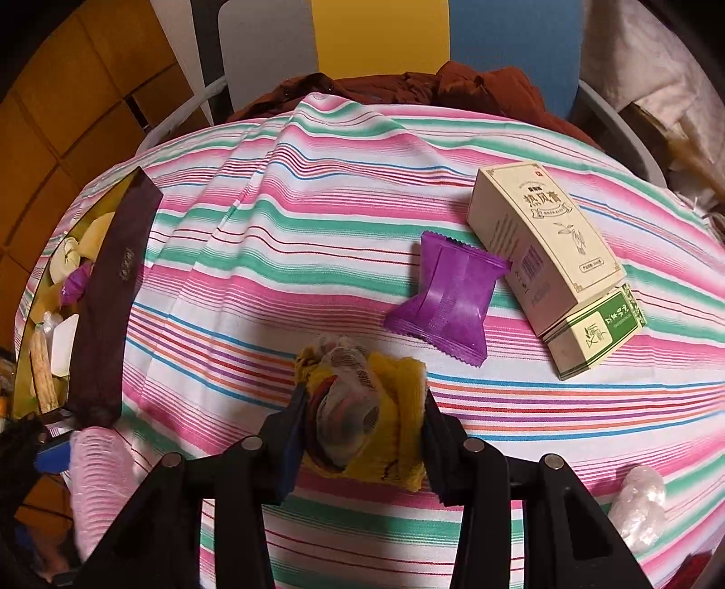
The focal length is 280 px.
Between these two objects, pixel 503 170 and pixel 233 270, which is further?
pixel 233 270

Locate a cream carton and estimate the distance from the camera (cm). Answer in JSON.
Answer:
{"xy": [543, 245], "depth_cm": 11.4}

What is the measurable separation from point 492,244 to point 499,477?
142 millimetres

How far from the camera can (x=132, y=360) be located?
0.532ft

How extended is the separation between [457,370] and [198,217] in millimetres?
243

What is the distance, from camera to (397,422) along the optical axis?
0.298ft

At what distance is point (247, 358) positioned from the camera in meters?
0.154

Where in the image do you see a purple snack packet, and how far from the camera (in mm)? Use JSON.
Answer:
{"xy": [453, 295], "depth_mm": 132}

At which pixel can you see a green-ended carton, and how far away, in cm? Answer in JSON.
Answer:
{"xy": [598, 331], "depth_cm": 11.0}

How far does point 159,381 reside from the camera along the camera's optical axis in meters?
0.152

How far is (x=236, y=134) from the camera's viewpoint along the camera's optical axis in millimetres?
294

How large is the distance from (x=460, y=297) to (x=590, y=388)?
106mm

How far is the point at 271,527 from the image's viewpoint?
0.113 m

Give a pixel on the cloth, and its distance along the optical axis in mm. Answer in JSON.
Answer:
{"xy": [317, 227], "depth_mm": 192}

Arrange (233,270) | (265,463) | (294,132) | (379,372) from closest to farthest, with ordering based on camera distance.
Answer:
(265,463) → (379,372) → (233,270) → (294,132)

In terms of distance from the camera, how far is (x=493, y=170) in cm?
13.7

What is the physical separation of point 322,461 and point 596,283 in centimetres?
14.8

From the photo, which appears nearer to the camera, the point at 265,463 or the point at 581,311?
the point at 265,463

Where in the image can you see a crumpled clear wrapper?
(641,503)

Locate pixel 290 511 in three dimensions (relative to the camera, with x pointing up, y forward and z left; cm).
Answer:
(-10.1, 11.7, 3.7)

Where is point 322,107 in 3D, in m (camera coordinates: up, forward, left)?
(0.253, 0.263, 0.047)

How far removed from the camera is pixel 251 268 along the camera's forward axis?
16.9 centimetres
